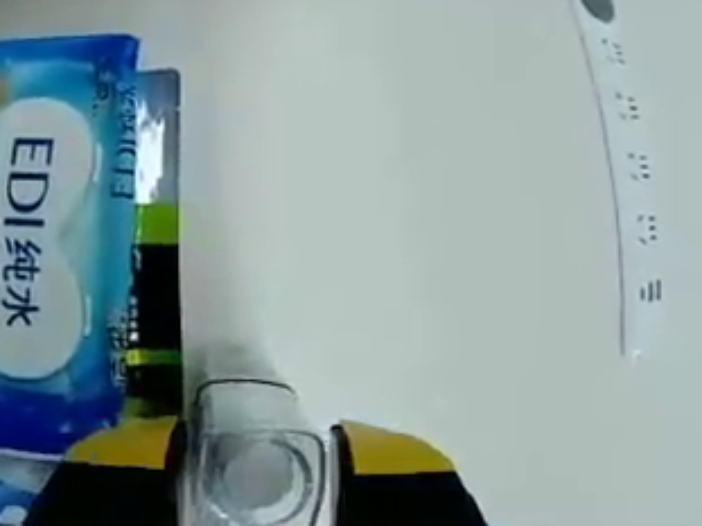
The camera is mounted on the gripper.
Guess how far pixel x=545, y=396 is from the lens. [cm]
25.6
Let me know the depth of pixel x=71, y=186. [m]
0.153
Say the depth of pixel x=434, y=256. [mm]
235
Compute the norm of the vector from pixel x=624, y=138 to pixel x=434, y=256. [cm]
17.6
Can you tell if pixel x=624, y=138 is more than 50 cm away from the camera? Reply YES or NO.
NO
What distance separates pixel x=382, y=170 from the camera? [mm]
229
